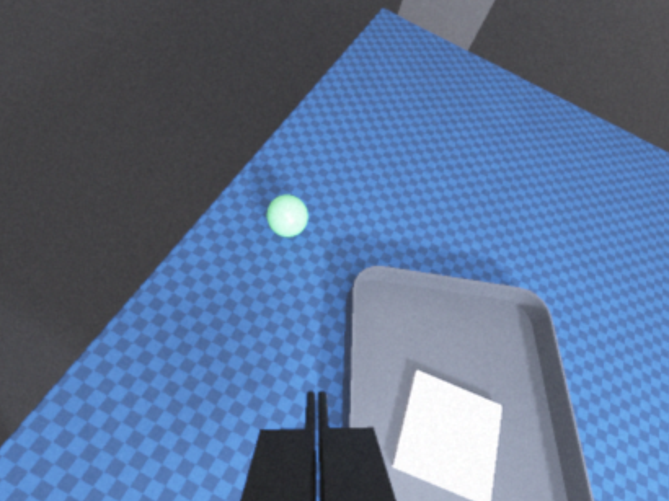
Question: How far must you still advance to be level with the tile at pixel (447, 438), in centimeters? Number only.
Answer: 16.3

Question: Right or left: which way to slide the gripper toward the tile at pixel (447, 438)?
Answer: right

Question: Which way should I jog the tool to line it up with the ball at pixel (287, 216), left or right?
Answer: left

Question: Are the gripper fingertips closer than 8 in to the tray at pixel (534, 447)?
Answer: no

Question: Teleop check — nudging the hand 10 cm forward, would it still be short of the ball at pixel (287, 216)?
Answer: yes

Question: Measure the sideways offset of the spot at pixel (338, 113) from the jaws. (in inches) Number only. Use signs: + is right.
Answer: +1.2

